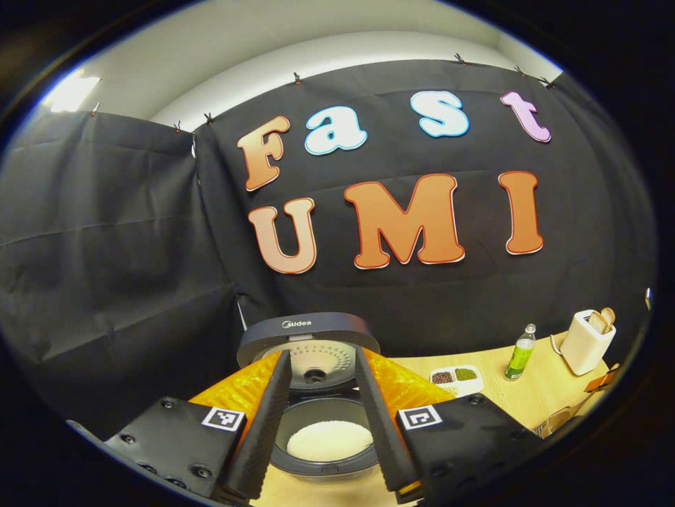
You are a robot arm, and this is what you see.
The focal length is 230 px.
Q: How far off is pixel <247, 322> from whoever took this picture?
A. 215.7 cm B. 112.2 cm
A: B.
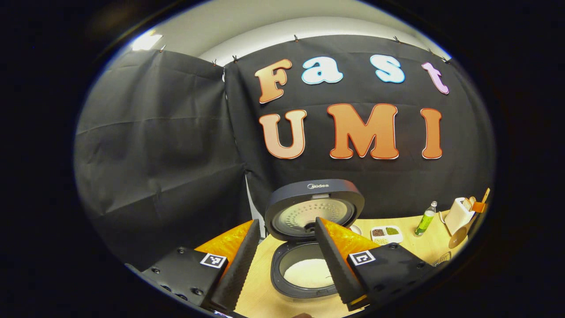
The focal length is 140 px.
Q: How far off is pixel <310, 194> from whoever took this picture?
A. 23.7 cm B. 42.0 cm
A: A.
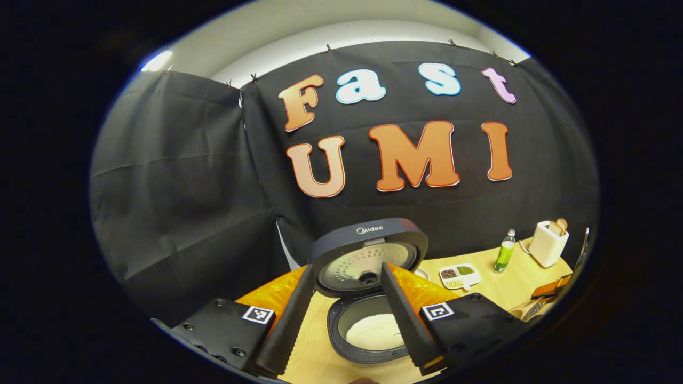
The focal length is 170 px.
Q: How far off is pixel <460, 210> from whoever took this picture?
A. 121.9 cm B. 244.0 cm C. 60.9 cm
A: C.
